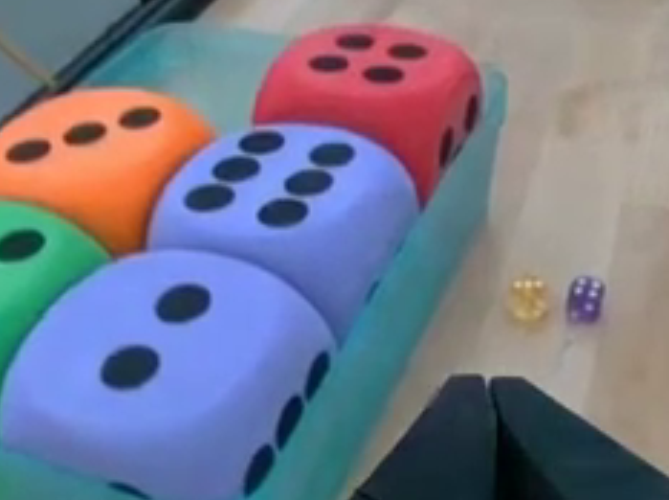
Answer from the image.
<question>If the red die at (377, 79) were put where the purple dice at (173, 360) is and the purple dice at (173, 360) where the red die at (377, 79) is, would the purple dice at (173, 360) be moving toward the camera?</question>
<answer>no</answer>
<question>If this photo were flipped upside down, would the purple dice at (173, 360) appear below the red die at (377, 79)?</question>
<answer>no</answer>
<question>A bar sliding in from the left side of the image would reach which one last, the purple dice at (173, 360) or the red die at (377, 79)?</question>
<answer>the red die</answer>
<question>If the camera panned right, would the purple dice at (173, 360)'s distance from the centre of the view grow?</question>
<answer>yes</answer>
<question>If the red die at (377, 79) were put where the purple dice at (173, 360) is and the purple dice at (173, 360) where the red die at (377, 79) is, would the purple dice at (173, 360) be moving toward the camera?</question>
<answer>no</answer>
